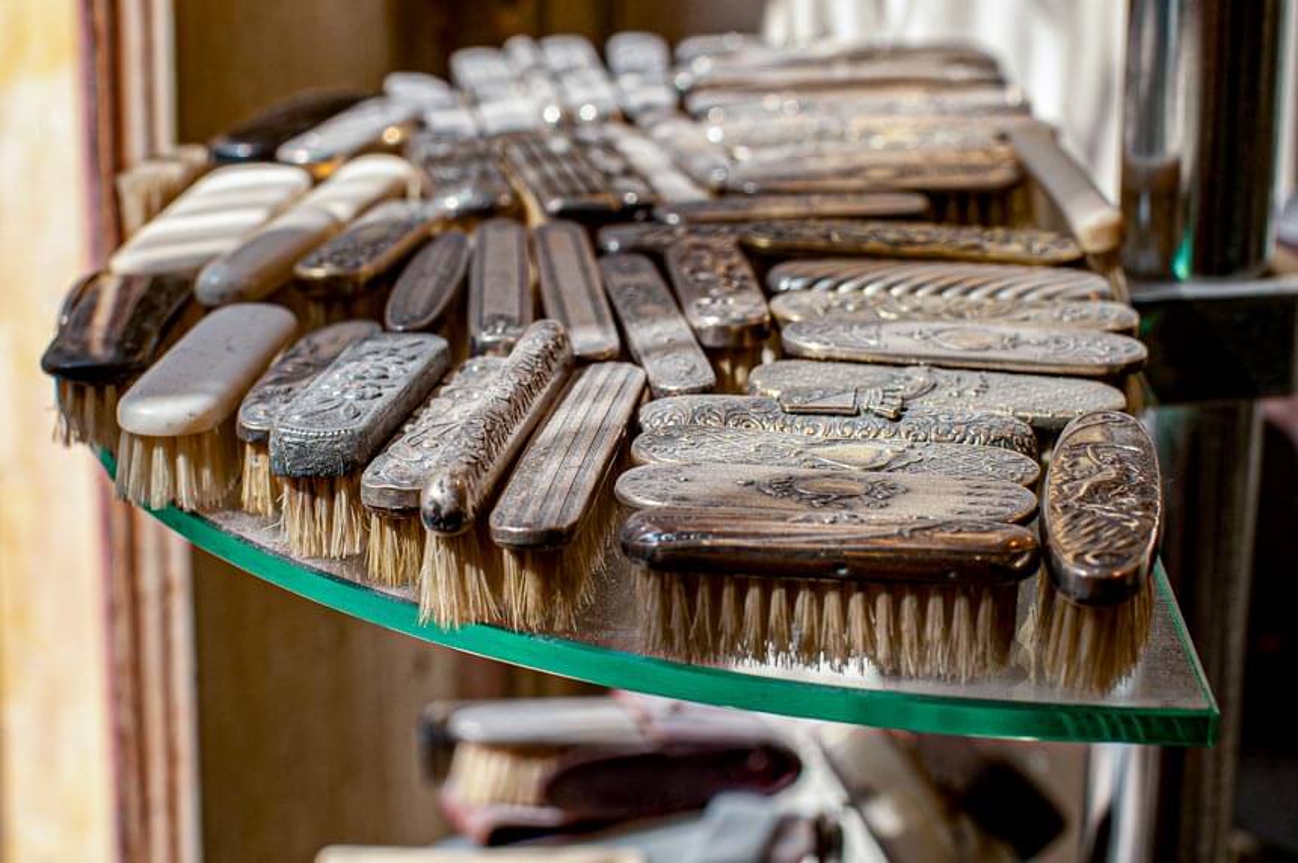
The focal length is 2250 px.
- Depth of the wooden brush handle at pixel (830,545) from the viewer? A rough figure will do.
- 83 cm
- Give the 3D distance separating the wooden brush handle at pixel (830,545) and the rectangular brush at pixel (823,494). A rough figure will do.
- 5 cm
